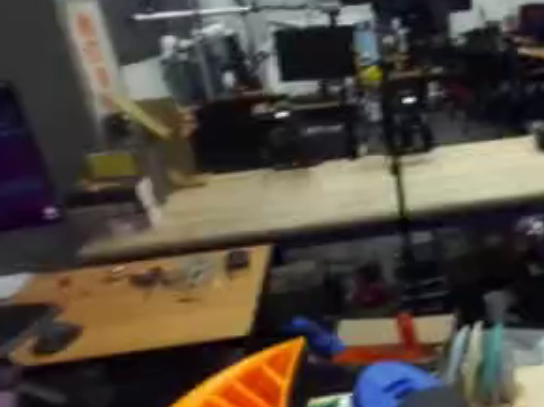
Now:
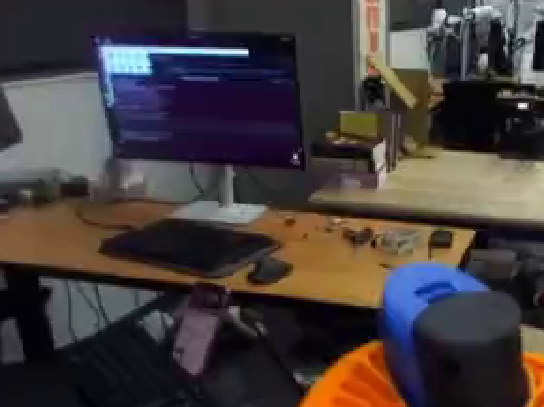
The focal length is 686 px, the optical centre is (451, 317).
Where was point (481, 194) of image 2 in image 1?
[264, 209]
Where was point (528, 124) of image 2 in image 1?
[292, 134]
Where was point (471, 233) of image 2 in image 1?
[267, 248]
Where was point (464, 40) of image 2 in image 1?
[201, 62]
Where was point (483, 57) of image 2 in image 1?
[226, 76]
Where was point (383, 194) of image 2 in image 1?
[161, 231]
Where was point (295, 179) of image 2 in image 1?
[56, 236]
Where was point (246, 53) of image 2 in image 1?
out of view
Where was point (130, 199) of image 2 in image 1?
out of view
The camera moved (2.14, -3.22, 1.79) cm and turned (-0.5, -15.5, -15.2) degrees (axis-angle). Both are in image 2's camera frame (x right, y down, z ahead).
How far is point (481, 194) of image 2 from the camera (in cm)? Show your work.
Same point in image 1: (264, 209)
Lens distortion: small
Corrected for the turn = (264, 209) rotated by (0.5, 15.5, 15.2) degrees = (486, 186)
Parallax in y = 186 − 194 = -8 px, too small to triangulate
Depth by eye ≈ 252.6 cm
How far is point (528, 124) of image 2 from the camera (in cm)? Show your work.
Same point in image 1: (292, 134)
Lens distortion: small
Corrected for the turn = (292, 134) rotated by (0.5, 15.5, 15.2) degrees = (531, 120)
Parallax in y = 120 − 124 = -4 px, too small to triangulate
Depth by eye ≈ 300.3 cm
